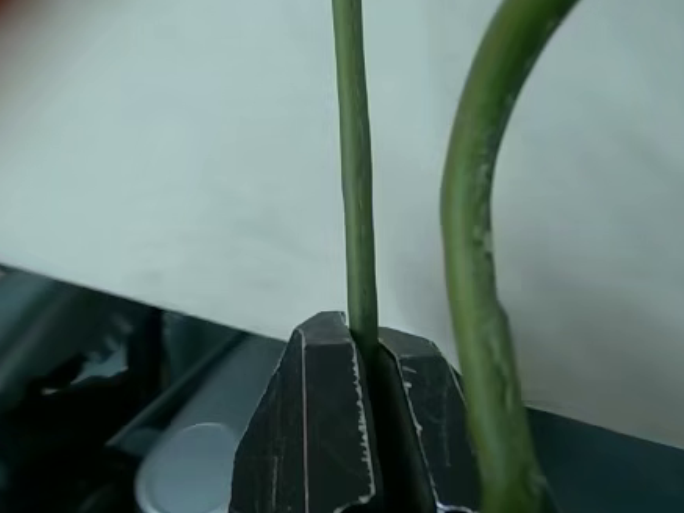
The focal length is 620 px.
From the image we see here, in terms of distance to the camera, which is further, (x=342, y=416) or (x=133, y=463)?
(x=133, y=463)

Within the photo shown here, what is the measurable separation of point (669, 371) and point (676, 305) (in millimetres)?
13

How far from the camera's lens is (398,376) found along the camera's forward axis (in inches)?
2.76

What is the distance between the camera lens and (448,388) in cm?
6.7

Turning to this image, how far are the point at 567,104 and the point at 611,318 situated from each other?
0.140 ft

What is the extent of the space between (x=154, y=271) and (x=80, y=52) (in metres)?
0.06

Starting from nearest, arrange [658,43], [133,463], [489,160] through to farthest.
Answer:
1. [489,160]
2. [658,43]
3. [133,463]

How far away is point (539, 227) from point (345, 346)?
6.8 cm

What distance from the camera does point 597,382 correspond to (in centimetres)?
12.7

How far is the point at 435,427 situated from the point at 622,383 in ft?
0.26

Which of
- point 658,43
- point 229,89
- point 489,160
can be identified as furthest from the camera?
point 229,89

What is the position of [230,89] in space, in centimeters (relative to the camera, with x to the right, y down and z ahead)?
(-2.7, -4.1, 15.3)

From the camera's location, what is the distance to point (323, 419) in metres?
0.06

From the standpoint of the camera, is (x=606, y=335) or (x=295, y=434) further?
(x=606, y=335)

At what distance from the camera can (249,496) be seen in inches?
2.32

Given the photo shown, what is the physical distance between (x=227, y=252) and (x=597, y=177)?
8.8 centimetres

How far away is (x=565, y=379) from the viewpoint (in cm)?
12.9

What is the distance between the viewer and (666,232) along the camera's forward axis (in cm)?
11.9

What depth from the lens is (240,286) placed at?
6.26 inches

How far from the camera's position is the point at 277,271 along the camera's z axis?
0.15 m

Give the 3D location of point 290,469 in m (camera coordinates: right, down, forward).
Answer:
(-0.005, 0.021, 0.059)

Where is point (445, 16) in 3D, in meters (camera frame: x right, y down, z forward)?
(0.020, -0.047, 0.126)

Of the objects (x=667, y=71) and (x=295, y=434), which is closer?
(x=295, y=434)
